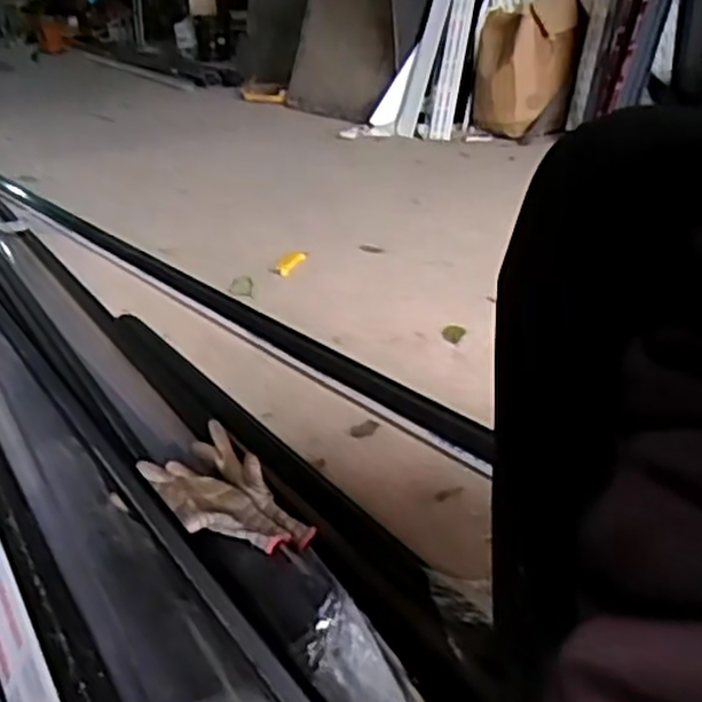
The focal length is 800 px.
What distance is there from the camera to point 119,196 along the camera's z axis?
7.785 ft

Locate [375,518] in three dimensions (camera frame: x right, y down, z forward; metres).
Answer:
(0.022, 0.182, 0.941)

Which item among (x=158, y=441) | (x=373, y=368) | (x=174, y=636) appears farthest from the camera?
(x=373, y=368)

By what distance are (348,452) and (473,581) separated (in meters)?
0.27

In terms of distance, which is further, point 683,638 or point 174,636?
point 174,636

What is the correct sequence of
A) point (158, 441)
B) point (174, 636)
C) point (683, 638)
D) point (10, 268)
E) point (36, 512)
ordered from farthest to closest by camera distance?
point (10, 268), point (158, 441), point (36, 512), point (174, 636), point (683, 638)

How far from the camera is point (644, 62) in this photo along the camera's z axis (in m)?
2.65

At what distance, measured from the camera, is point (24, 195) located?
6.941 ft

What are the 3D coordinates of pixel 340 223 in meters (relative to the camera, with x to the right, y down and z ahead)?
(-0.031, -0.327, 2.051)

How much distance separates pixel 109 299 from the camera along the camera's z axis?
152.7cm

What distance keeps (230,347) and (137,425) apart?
33.9 centimetres

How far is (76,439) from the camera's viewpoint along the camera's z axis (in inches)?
36.51

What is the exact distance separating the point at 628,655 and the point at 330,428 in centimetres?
89.5

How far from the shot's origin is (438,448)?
108.4 centimetres

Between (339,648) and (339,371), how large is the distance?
0.61 m

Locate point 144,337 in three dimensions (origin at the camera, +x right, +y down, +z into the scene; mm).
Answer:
(-357, -24, 1362)

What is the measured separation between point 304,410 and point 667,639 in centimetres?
94.2

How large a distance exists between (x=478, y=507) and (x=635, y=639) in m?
0.74

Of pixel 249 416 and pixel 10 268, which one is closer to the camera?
pixel 249 416

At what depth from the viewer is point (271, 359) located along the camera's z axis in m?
1.29

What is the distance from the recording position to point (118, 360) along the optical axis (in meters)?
1.23

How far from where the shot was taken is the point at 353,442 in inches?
43.80

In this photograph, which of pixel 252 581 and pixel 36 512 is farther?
pixel 36 512
